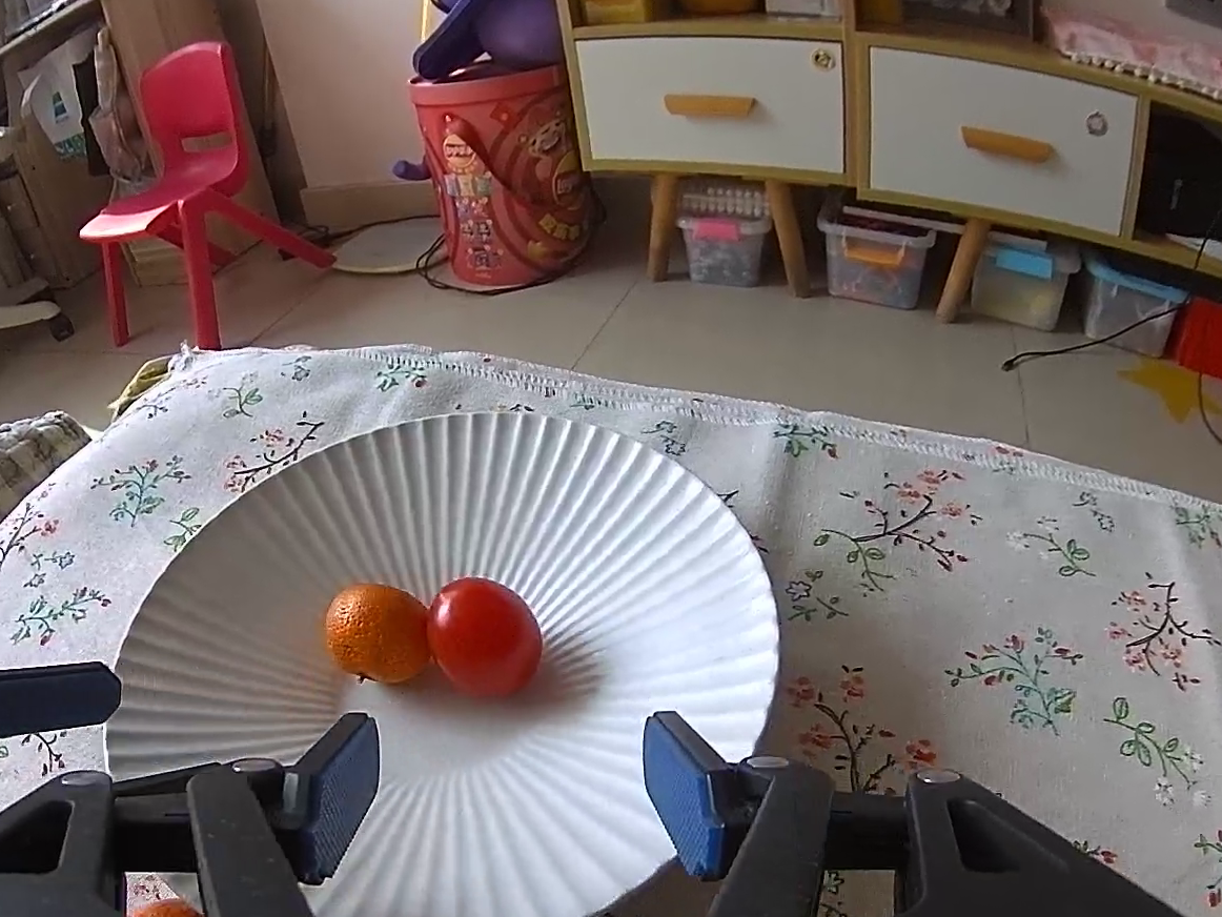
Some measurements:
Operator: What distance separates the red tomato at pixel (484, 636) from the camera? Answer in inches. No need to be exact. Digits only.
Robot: 9
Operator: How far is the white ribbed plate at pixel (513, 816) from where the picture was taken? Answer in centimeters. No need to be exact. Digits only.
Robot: 20
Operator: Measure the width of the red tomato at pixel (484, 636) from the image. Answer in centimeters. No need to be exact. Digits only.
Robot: 3
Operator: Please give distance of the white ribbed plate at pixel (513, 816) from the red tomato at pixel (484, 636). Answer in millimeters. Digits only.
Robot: 54
